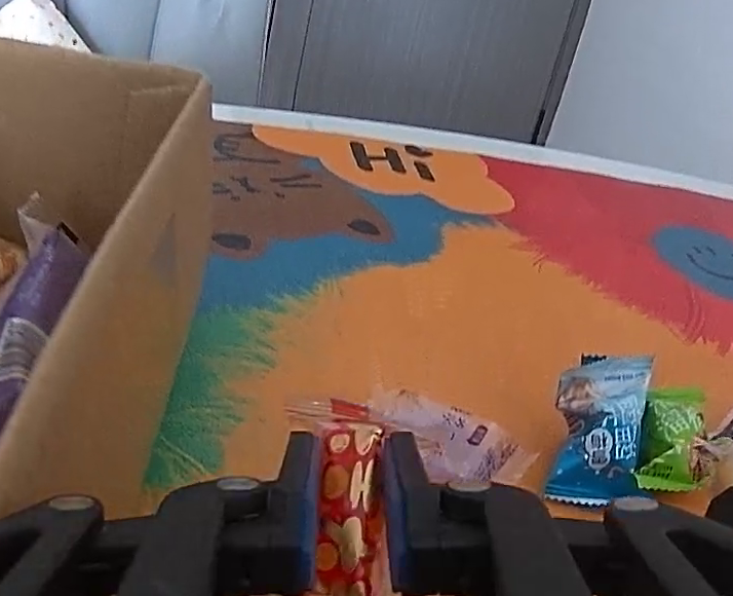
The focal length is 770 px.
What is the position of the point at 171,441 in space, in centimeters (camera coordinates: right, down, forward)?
(-6.6, 4.9, 25.1)

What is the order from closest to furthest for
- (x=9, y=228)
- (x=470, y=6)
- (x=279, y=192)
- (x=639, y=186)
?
(x=9, y=228) → (x=279, y=192) → (x=639, y=186) → (x=470, y=6)

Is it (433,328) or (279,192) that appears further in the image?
(279,192)

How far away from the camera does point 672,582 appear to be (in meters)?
0.075

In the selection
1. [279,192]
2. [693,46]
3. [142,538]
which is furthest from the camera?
[693,46]

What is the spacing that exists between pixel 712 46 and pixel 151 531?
4.943 ft

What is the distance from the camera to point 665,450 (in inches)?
10.41

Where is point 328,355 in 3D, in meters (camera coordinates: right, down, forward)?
(-0.015, 0.023, 0.306)

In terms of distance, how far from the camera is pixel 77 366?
140 millimetres

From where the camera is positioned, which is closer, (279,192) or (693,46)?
(279,192)

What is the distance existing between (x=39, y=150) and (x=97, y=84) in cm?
3.6

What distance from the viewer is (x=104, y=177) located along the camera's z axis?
10.58 inches

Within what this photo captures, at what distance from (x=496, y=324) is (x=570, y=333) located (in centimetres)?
3.8

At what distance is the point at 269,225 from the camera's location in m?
0.379

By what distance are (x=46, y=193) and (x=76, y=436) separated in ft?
0.524

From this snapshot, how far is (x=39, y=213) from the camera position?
25.8 centimetres

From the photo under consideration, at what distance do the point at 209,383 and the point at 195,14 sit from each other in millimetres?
687

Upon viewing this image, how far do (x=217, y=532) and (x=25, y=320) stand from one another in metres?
0.145

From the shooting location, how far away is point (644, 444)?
0.274 meters

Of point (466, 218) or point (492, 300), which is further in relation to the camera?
point (466, 218)

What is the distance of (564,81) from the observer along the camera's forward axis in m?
1.984

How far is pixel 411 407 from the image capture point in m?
0.256

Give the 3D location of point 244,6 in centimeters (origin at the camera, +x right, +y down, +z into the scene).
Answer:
(-14.1, -33.8, 83.9)
